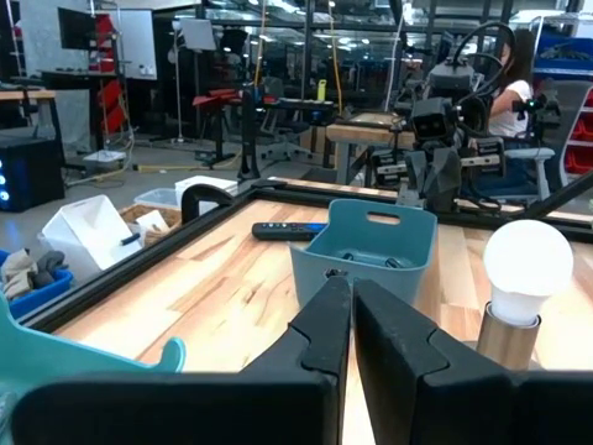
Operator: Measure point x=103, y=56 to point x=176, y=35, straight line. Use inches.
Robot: Best guess: 28.8 inches.
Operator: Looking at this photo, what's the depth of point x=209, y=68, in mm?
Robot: Close to 3606 millimeters.
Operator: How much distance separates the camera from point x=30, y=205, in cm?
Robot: I'd say 302.1 centimeters.
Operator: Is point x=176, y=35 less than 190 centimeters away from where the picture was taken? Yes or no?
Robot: No
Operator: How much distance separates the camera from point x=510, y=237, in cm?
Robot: The camera is 26.9 centimeters from point x=510, y=237.
